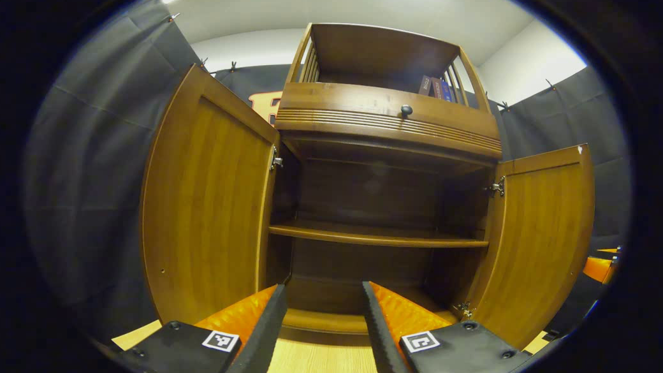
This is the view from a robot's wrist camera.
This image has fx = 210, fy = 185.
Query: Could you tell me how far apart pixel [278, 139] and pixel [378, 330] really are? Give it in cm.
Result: Roughly 44.2 cm.
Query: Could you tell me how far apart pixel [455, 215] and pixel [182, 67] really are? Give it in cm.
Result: Roughly 151.8 cm.
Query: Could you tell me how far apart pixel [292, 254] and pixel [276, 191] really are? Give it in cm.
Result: Roughly 39.5 cm.
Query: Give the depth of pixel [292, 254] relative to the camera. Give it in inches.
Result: Roughly 29.5 in.
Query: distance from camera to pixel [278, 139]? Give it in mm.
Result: Roughly 441 mm.
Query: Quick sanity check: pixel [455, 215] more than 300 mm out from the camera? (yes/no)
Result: Yes.
